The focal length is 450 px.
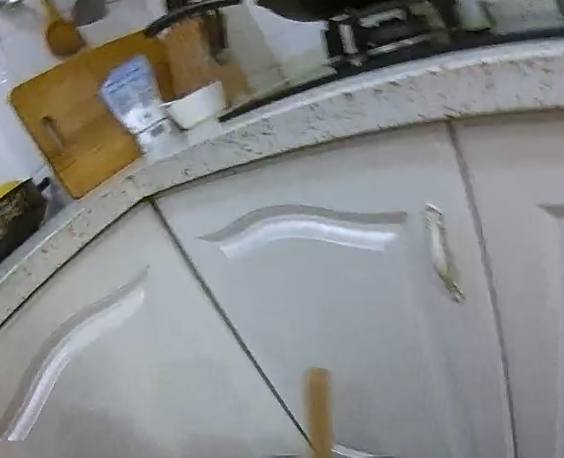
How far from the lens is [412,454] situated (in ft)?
2.140

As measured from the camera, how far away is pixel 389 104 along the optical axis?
1.104 feet

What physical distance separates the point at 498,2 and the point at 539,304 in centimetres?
63.0

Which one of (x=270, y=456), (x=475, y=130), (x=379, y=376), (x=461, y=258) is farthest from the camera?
(x=270, y=456)

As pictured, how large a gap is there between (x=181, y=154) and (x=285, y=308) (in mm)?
258

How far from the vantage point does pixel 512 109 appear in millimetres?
279

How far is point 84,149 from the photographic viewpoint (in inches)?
32.60

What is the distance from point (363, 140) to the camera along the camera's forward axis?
0.394 metres

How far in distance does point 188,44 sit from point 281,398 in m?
0.746

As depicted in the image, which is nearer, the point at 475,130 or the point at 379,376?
the point at 475,130

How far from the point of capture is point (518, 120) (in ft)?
0.985

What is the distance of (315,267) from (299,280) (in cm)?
4.2

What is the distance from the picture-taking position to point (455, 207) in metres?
0.377

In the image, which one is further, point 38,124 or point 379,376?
point 38,124

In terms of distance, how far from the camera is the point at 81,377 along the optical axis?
53.6 cm

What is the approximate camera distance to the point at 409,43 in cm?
54.2

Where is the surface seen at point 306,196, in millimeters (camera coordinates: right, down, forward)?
(25, -35, 475)

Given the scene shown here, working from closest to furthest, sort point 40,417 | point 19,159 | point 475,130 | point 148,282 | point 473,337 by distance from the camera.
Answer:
point 475,130
point 473,337
point 40,417
point 148,282
point 19,159

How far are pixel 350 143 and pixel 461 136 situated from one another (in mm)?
104

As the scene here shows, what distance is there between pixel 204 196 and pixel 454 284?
1.067 ft

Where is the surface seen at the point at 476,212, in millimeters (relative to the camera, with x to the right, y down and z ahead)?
(170, -22, 371)

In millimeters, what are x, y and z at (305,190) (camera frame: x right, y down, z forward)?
(24, -41, 470)

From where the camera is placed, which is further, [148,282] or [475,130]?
[148,282]
